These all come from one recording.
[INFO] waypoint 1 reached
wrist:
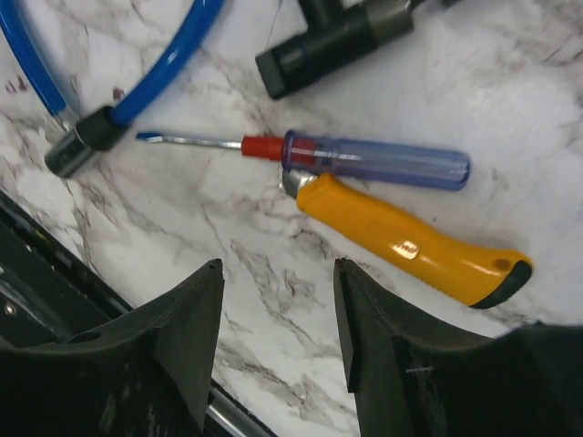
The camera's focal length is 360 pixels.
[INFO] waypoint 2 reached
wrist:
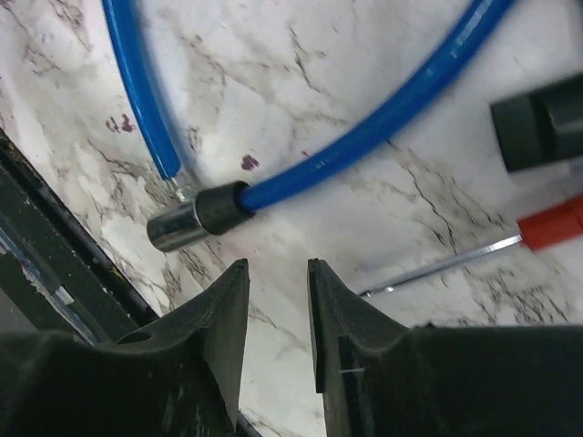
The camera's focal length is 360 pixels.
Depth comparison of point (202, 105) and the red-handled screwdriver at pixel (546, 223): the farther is point (202, 105).
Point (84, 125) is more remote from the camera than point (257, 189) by 4.9 cm.
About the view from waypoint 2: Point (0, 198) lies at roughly 27.9 cm from the camera.
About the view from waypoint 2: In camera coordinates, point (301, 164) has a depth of 15.3 cm.
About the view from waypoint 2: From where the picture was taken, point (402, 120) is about 13.2 cm away.
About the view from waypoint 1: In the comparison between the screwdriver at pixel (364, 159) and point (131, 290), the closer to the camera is the screwdriver at pixel (364, 159).
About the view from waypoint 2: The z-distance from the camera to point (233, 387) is 11.5 cm.
